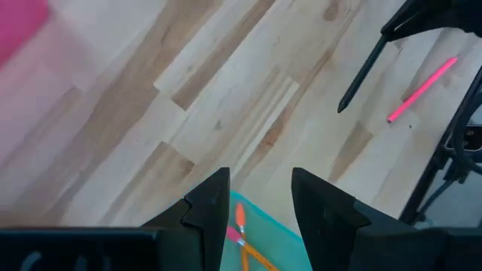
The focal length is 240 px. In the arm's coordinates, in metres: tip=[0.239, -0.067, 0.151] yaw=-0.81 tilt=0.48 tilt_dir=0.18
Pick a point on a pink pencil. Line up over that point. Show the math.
Pink pencil: pixel (453, 60)
Spot straight below the gripper: (211, 162)
Offset right in the picture ≈ 0.370 m
Offset up in the picture ≈ 0.149 m
Picture right, in the arm's axes = (cos(yaw), sin(yaw)) = (cos(-0.81), sin(-0.81)) = (0.689, -0.724)
Picture up, in the arm's axes = (-sin(yaw), cos(yaw)) = (0.724, 0.689)
Move = offset right · picture right + offset up · picture up = 0.370 · (0.689, -0.724) + 0.149 · (0.724, 0.689) = (0.363, -0.165) m
New position = tip + move = (0.239, -0.067) + (0.363, -0.165) = (0.602, -0.232) m
Length of the move = √(0.363² + (-0.165)²) = 0.399 m
Lined up before the move (within 0.02 m)? 0.399 ≥ 0.02, so no
